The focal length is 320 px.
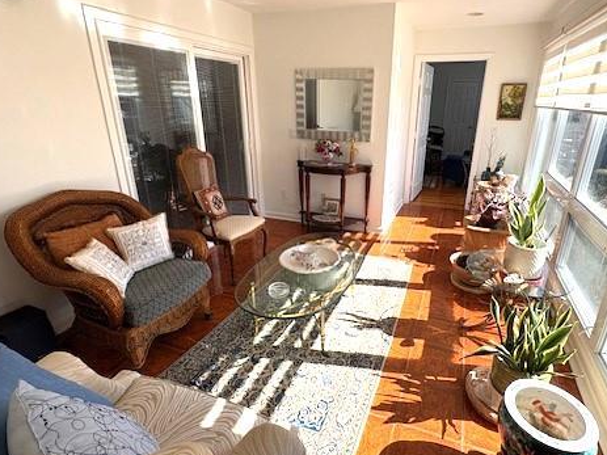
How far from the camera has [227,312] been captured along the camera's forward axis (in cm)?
247

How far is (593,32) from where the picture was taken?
77.2 inches

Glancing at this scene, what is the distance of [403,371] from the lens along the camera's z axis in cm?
183

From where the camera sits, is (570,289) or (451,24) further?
(451,24)

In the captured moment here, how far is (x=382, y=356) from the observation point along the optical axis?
76.8 inches

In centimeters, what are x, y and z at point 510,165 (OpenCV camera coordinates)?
(271, -80, 392)

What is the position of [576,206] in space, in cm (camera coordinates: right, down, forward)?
(202, -15, 218)

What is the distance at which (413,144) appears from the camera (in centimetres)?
447

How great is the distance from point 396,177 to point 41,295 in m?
3.70

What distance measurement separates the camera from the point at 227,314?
246 cm

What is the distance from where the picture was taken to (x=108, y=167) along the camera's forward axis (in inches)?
98.8

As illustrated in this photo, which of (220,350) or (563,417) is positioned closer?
(563,417)

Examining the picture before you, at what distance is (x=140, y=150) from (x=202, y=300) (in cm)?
137

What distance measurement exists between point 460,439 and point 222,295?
6.27 ft

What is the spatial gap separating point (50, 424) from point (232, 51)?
3569 millimetres

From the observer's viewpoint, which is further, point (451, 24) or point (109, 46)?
point (451, 24)

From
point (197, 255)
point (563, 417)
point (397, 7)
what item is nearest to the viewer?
point (563, 417)

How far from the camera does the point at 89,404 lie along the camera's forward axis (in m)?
0.90

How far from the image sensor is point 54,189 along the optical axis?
2229 millimetres

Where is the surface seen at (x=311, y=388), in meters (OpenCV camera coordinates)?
(0.06, 0.86, 1.75)

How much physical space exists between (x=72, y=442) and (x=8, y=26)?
2.19 m

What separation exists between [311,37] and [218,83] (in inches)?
43.4

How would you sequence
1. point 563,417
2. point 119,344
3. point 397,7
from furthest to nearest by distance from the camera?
1. point 397,7
2. point 119,344
3. point 563,417
